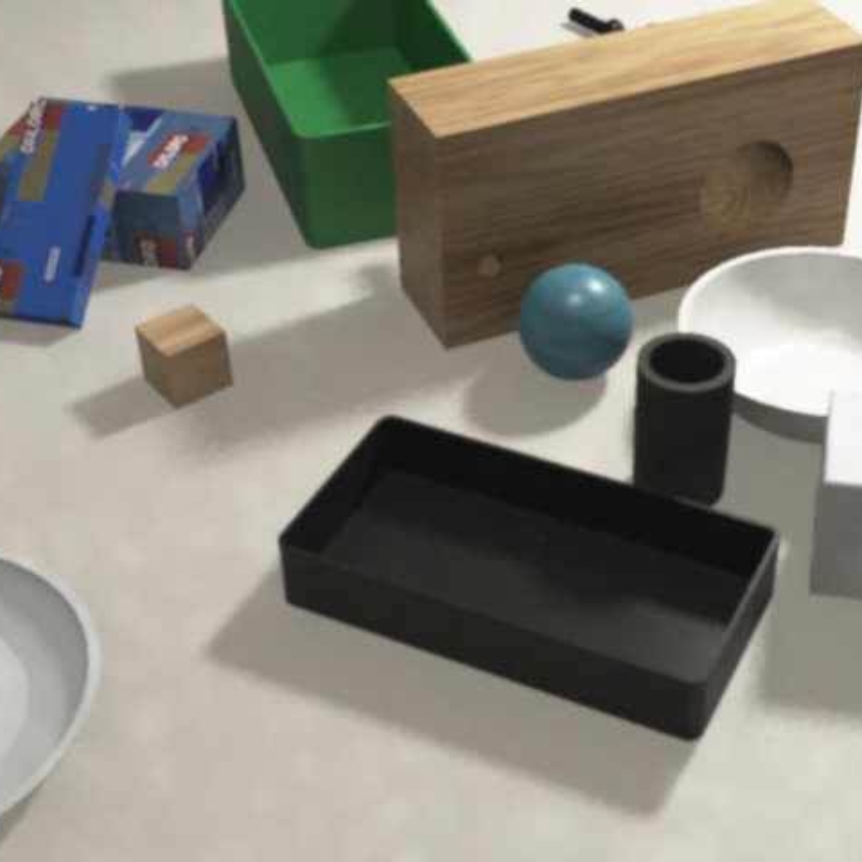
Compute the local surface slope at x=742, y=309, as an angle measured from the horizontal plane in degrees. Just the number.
53
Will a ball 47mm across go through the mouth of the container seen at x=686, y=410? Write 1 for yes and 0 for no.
0
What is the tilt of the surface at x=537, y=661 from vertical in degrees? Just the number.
0
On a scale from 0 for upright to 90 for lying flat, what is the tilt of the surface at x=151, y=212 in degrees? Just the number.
0
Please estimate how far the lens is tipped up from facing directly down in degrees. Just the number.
52
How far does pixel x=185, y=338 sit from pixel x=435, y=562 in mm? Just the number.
139
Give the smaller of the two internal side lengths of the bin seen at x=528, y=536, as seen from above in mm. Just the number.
72
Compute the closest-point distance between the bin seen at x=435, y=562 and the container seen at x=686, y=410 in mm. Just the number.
18
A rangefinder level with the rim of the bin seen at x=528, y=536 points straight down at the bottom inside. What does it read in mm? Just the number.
24
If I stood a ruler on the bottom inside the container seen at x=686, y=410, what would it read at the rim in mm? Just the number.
52
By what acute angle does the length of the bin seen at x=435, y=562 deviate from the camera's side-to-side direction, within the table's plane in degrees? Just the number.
27
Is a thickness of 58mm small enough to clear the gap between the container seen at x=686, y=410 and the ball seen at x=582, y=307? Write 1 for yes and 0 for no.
0
